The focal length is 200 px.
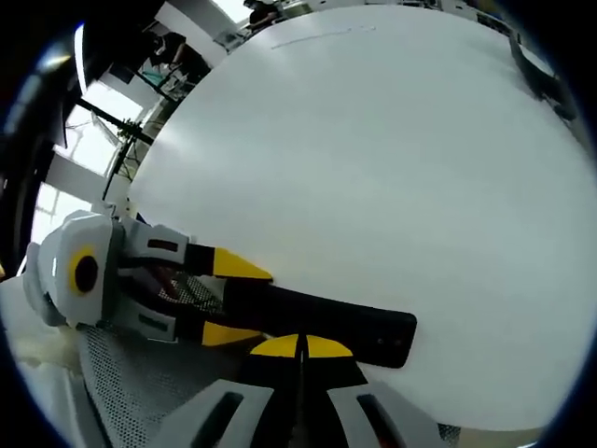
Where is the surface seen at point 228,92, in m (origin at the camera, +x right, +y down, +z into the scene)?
(-0.167, -0.346, 0.339)

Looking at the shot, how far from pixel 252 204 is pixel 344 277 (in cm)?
11.9

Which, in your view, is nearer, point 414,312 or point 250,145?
point 414,312

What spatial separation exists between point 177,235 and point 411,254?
0.564 ft

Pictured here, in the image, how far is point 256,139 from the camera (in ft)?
0.75

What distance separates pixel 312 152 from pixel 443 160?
12.6 cm

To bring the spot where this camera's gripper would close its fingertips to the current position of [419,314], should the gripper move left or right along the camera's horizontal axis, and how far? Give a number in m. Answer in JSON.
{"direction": "right", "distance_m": 0.070}

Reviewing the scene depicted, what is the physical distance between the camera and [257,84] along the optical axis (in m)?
0.29

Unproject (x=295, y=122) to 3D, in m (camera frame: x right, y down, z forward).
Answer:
(-0.006, -0.143, 0.207)

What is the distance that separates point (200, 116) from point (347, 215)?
1.468 feet

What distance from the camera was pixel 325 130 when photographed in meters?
0.18

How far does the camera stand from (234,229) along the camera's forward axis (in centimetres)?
19.9

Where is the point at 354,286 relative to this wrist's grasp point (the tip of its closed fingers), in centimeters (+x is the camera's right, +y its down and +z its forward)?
(2.8, -2.3, 0.8)

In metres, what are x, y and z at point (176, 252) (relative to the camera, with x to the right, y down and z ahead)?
(-0.089, 0.008, 0.123)

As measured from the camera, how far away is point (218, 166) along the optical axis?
24.8cm

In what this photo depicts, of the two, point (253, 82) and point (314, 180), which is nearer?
point (314, 180)

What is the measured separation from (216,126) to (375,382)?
1.383 feet

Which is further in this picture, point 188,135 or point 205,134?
point 188,135

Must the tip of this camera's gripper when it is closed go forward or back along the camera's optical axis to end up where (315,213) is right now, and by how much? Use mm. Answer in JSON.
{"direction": "forward", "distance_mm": 36}

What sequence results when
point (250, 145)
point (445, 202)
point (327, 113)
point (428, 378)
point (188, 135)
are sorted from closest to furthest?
point (428, 378) < point (445, 202) < point (327, 113) < point (250, 145) < point (188, 135)

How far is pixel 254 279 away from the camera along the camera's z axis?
0.15 metres

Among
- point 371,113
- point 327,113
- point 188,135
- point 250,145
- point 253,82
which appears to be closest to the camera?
point 371,113

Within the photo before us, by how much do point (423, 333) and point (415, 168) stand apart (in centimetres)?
12.8

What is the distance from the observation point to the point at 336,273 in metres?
0.14

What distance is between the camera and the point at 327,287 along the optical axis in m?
0.14

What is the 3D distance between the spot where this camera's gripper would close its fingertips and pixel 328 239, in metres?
0.06

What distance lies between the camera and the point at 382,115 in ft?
0.52
